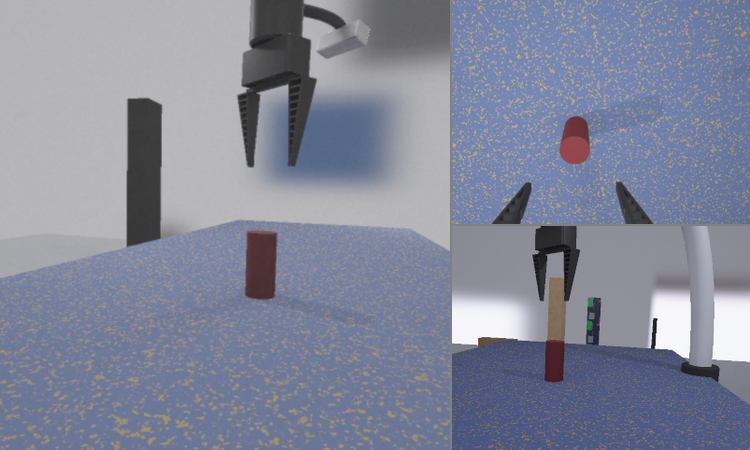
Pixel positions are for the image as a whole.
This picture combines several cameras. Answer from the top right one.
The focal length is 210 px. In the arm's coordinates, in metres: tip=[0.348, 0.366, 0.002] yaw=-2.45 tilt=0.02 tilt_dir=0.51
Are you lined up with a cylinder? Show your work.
Cylinder: pixel (574, 141)
Spot straight below the gripper: (576, 145)
Error right in the picture ≈ -0.001 m
Error up in the picture ≈ 0.005 m
Picture right, in the arm's axes = (cos(yaw), sin(yaw)) = (cos(-2.45), sin(-2.45)) = (-0.770, -0.638)
Picture up, in the arm's axes = (-sin(yaw), cos(yaw)) = (0.638, -0.770)
Move = error right · picture right + error up · picture up = -0.001 · (-0.770, -0.638) + 0.005 · (0.638, -0.770) = (0.004, -0.003) m
New position = tip + move = (0.348, 0.366) + (0.004, -0.003) = (0.352, 0.363) m
Length of the move = √(0.004² + (-0.003)²) = 0.005 m
Lined up (within 0.02 m)? 0.005 < 0.02, so yes
